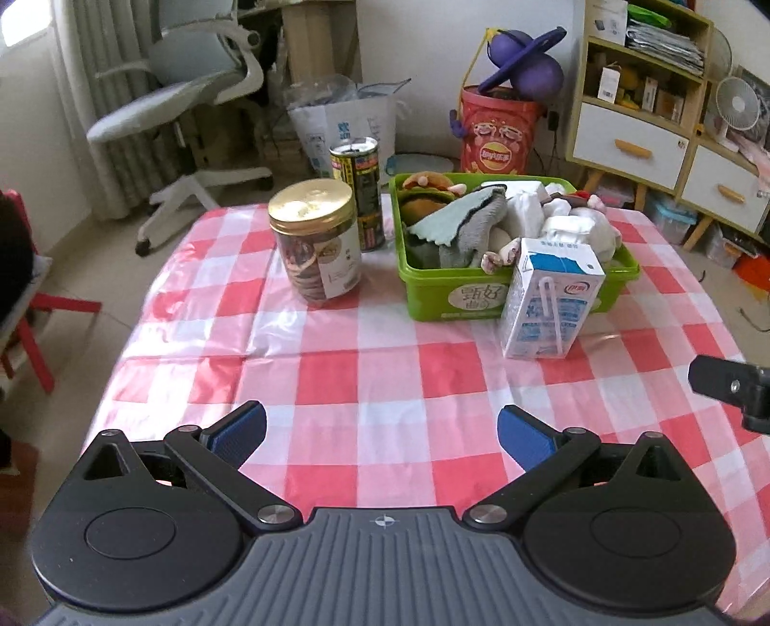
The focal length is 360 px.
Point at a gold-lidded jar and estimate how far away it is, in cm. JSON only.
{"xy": [315, 241], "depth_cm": 31.3}
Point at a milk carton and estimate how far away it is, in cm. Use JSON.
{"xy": [549, 304], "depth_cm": 26.1}
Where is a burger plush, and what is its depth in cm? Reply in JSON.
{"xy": [424, 186], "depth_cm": 38.5}
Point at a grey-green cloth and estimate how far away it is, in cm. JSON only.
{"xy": [462, 222], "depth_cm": 29.8}
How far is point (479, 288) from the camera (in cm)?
31.4
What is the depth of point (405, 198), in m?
0.403
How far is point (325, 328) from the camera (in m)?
0.354
